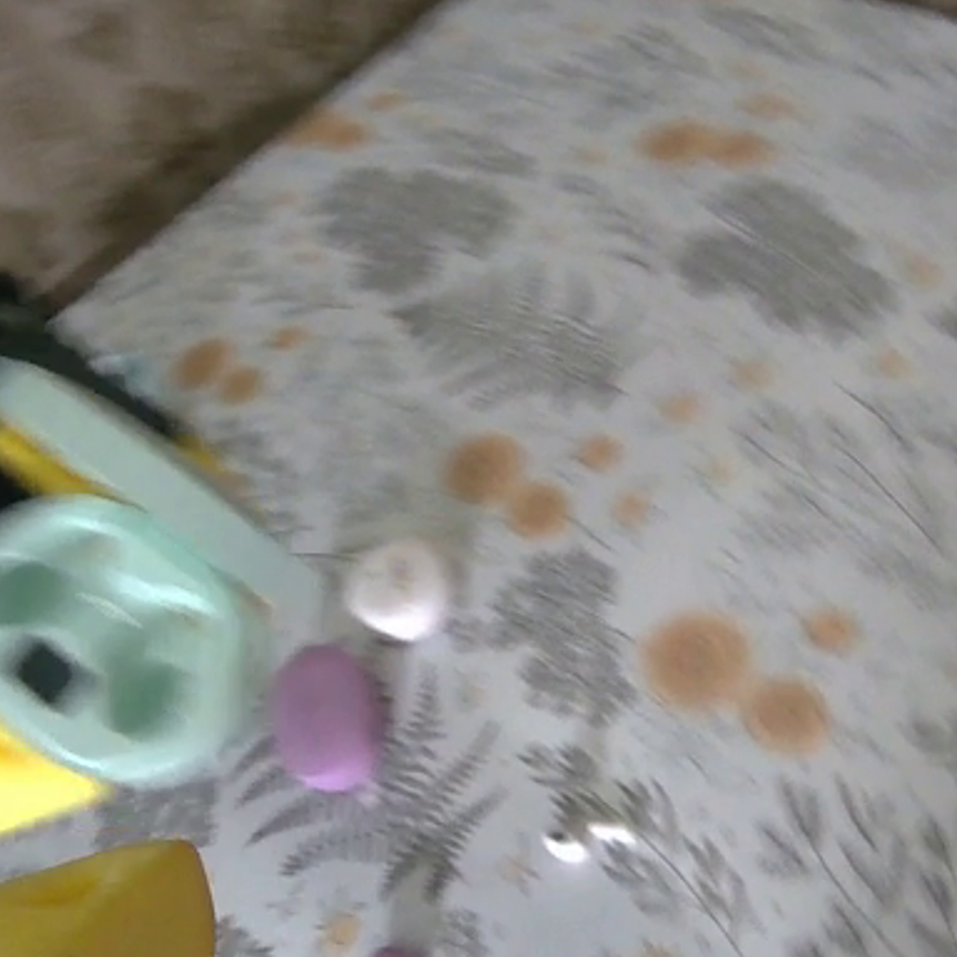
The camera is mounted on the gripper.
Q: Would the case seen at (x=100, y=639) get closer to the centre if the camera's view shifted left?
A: yes
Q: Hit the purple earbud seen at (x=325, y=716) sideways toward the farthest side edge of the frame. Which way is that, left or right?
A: right
